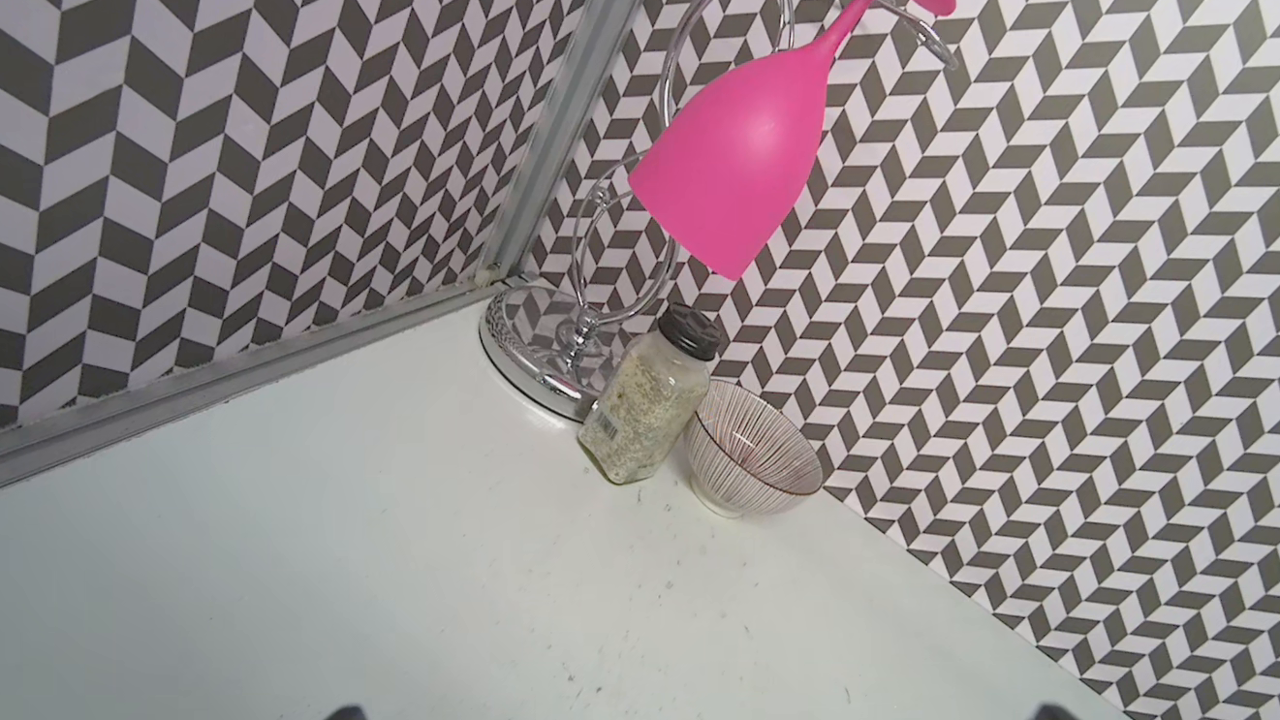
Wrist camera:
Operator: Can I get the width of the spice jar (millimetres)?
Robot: 55
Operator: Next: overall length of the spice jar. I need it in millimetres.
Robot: 120
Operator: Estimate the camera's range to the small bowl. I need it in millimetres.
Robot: 449
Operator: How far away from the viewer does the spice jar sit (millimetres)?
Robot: 418
